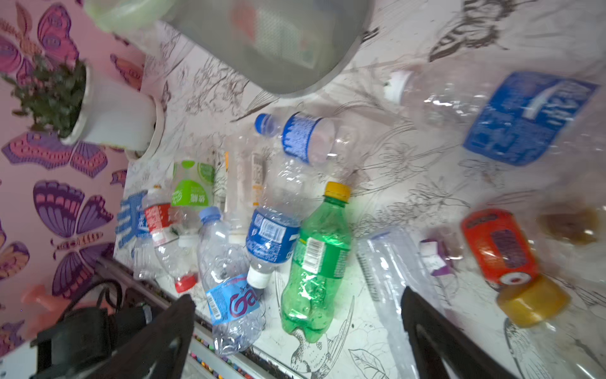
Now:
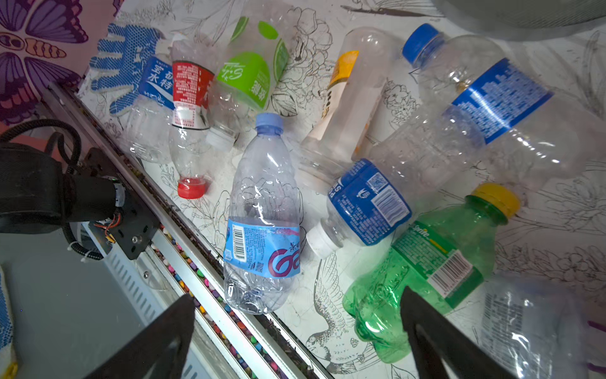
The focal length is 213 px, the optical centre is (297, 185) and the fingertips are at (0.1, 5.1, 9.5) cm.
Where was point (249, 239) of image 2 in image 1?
[216, 299]
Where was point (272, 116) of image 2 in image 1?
[207, 209]
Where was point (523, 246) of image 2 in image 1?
[381, 208]
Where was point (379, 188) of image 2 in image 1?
[260, 223]
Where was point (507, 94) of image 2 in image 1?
[297, 134]
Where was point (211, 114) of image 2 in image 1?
[178, 227]
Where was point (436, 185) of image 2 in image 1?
[302, 200]
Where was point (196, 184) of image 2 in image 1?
[186, 278]
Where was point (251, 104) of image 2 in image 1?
[196, 208]
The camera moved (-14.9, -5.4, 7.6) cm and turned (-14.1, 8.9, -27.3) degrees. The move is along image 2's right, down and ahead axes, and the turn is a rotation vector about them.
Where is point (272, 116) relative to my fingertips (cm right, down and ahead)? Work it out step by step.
In image 1: (207, 209)
Lens distortion: small
With the camera's turn undone = (207, 209) rotated by (14.1, -8.9, 27.3) degrees = (175, 100)
Disparity in x = 175 − 272 = -97 px
Pixels from centre = 175 − 297 = -122 px
Depth = (focal length × move right − pixels from centre × move ahead) / disparity = (213 × (-14.9) − (-122) × 7.6) / (-97) = (-3173.7 − (-927.2)) / (-97) = -2246.5 / (-97) = 23.2 cm
Right of the camera ≈ -2.7 cm
Down from the camera ≈ -7.0 cm
From the fingertips = (right, down, depth) − fingertips = (-2.7, -7.0, 23.2) − (0.1, 5.1, 9.5) = (-2.8, -12.1, 13.7) cm
Between the fingers? no
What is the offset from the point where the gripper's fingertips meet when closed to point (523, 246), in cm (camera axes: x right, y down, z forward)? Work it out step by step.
In image 1: (381, 208)
Lens distortion: small
With the camera's turn undone = (381, 208) rotated by (14.1, -8.9, 27.3) degrees = (338, 184)
Disparity in x = 338 − 523 = -185 px
Pixels from centre = 338 − 297 = 41 px
Depth = (focal length × move right − pixels from centre × move ahead) / disparity = (213 × (-14.9) − 41 × 7.6) / (-185) = (-3173.7 − 311.6) / (-185) = -3485.3 / (-185) = 18.8 cm
Right of the camera ≈ 20.0 cm
Down from the camera ≈ 5.0 cm
From the fingertips = (right, down, depth) − fingertips = (20.0, 5.0, 18.8) − (0.1, 5.1, 9.5) = (19.9, -0.1, 9.3) cm
Between the fingers? no
